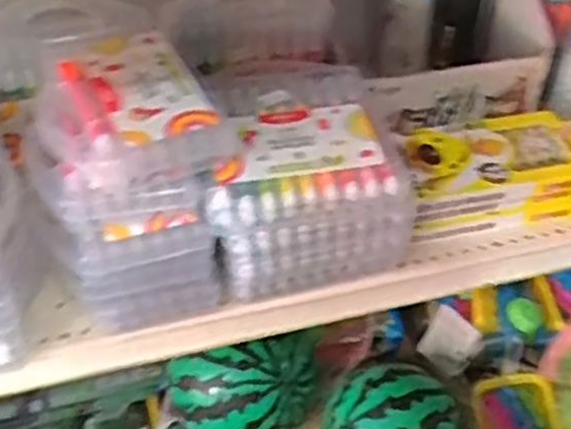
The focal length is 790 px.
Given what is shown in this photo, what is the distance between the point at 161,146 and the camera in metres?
0.540

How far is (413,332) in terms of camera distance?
1.011m

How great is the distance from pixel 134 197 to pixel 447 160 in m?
0.273

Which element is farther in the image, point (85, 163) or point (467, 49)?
point (467, 49)

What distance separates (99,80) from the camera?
582mm

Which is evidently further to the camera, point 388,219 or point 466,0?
point 466,0

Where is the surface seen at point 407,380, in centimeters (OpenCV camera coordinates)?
(13.1, 17.7, 83.9)

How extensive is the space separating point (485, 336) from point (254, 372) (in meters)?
0.294

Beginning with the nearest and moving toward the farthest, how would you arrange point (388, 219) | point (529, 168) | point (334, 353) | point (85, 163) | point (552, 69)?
1. point (85, 163)
2. point (388, 219)
3. point (529, 168)
4. point (552, 69)
5. point (334, 353)

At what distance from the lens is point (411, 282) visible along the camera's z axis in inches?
25.48

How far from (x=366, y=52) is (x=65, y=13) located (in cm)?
31.9

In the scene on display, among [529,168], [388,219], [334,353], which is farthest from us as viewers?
[334,353]

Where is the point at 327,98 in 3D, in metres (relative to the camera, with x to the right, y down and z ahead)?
(0.034, -0.094, 0.641)

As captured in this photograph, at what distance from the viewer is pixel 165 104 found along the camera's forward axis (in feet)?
1.861

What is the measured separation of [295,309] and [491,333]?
15.67 inches

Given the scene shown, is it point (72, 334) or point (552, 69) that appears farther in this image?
point (552, 69)

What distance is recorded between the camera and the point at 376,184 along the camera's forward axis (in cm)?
56.4

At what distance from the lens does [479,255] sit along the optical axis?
673mm

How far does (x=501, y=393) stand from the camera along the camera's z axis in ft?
2.988

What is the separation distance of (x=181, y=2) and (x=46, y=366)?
0.303 meters

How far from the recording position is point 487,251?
67.7 centimetres

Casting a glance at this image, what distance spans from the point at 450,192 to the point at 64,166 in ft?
0.990

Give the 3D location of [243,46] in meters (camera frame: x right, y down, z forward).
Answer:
(-0.036, -0.144, 0.684)
